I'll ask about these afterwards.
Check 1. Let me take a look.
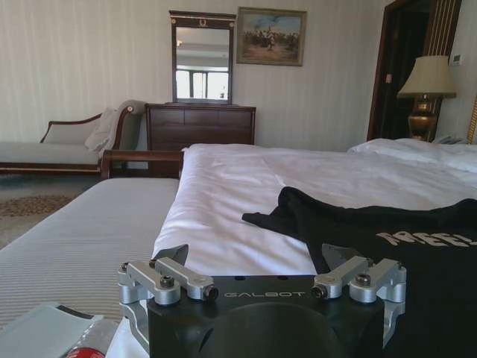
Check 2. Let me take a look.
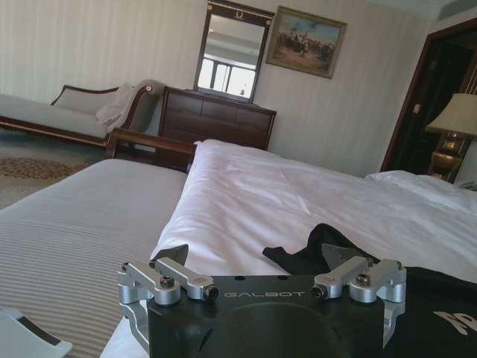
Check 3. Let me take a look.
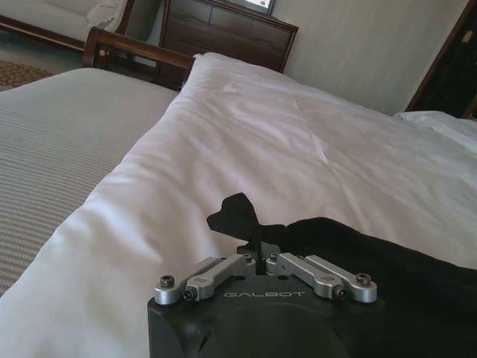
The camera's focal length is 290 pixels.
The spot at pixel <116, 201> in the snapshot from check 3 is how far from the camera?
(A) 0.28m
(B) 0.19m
(A)
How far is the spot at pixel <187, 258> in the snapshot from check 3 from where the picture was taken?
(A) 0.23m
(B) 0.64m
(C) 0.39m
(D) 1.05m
(A)
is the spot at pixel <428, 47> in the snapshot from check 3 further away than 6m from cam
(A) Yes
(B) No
(B)
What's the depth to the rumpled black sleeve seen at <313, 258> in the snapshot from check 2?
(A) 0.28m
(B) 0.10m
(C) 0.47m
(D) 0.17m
(C)
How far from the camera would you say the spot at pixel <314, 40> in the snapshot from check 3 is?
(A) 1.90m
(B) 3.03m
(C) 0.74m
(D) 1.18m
(B)
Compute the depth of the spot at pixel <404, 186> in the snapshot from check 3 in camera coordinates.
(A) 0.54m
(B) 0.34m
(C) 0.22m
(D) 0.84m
(A)
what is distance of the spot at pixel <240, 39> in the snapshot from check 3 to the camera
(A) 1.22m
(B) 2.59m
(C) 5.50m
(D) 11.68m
(B)
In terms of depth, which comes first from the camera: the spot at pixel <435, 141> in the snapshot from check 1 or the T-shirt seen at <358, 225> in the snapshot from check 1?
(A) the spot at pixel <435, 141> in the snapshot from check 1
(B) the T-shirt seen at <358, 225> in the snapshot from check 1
(B)
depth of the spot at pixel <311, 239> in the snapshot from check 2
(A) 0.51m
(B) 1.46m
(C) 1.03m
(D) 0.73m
(A)
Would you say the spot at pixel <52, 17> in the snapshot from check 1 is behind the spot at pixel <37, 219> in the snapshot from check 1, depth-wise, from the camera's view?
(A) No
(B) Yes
(B)
